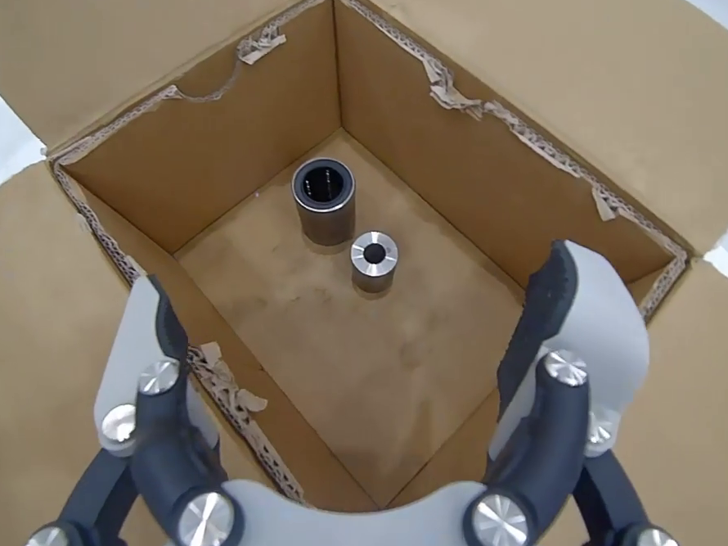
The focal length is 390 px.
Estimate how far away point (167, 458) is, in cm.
6.9
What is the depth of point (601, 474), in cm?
7.5
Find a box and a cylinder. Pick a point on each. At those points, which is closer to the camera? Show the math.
Box: pixel (510, 92), depth ≈ 23.3 cm
Cylinder: pixel (324, 185), depth ≈ 33.4 cm
Compare the depths: 23.3 < 33.4
Closer: box
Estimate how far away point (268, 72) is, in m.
0.293
